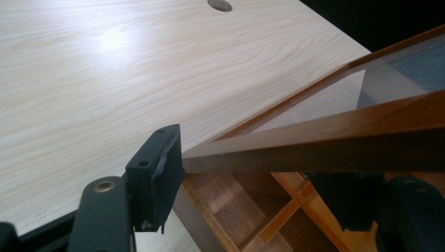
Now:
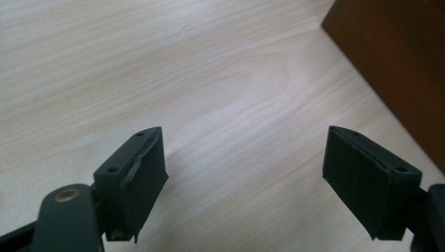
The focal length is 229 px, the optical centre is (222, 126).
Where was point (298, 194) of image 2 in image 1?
out of view
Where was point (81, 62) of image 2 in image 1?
out of view
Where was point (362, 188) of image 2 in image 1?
on the gripper
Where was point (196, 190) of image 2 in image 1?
out of view
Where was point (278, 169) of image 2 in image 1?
out of view
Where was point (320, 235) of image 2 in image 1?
out of view
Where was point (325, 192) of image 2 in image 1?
out of view
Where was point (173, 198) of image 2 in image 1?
out of view
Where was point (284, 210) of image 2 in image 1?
out of view
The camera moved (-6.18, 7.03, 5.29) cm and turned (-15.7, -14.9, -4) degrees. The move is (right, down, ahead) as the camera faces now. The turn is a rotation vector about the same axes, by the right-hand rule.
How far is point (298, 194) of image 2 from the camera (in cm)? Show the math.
Match in image 1: out of view, so can't triangulate
Estimated depth: about 12.0 cm
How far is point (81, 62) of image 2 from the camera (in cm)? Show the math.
Match in image 1: out of view, so can't triangulate
Estimated depth: about 13.5 cm
